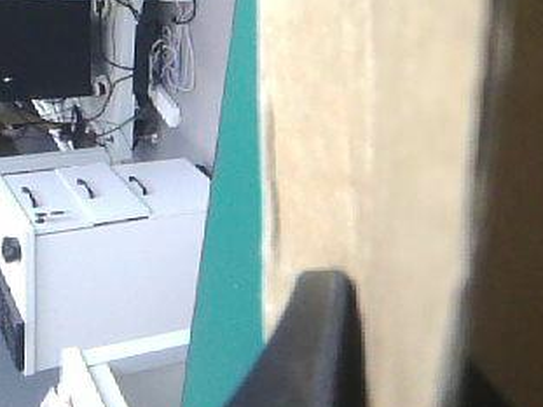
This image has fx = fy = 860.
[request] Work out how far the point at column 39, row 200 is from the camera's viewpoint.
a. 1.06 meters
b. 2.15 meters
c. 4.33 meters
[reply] b. 2.15 meters
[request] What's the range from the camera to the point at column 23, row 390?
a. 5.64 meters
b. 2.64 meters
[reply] b. 2.64 meters
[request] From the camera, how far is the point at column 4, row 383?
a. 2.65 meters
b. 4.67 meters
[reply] a. 2.65 meters
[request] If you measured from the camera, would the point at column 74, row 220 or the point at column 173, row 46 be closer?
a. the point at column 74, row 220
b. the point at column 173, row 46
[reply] a. the point at column 74, row 220
